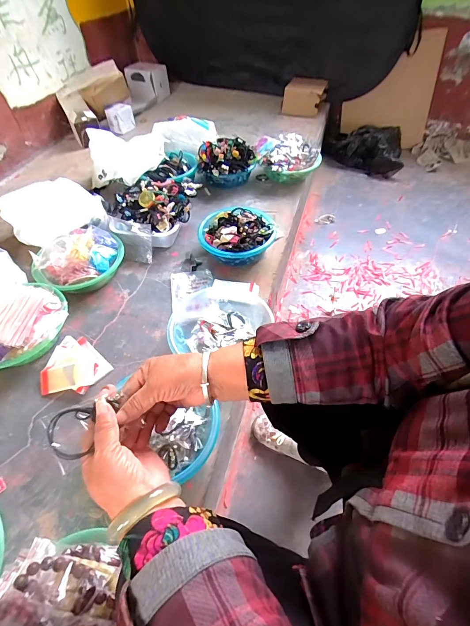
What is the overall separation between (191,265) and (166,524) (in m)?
0.73

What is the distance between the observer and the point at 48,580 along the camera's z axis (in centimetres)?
38.5

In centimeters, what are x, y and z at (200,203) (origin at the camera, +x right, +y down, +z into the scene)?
(-12.6, -39.8, 114.2)

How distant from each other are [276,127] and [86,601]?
1.88 metres

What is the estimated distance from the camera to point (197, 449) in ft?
1.90

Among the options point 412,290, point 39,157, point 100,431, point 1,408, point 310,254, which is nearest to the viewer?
point 100,431

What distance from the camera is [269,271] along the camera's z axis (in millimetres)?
908

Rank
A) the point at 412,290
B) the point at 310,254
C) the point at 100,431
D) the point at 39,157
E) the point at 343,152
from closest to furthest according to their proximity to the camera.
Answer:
the point at 100,431 → the point at 412,290 → the point at 310,254 → the point at 39,157 → the point at 343,152

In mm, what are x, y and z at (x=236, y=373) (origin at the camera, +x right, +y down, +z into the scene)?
(1, 66, 342)

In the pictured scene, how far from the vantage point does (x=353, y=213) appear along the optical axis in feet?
4.66

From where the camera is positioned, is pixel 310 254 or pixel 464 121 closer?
pixel 310 254

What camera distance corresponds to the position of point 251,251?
85.4cm

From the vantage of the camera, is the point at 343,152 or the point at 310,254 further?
the point at 343,152

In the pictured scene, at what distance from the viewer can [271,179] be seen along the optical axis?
122.9cm

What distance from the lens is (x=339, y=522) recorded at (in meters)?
0.34

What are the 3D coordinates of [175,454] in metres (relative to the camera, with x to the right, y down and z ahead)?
(-0.104, 0.246, 0.546)

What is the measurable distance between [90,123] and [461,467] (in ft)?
5.87

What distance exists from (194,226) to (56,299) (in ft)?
1.73

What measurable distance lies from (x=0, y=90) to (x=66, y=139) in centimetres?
30.0

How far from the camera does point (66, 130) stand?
1.54 metres

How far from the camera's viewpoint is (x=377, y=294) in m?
1.09

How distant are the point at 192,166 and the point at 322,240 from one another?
597mm

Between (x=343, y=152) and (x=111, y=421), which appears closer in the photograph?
(x=111, y=421)
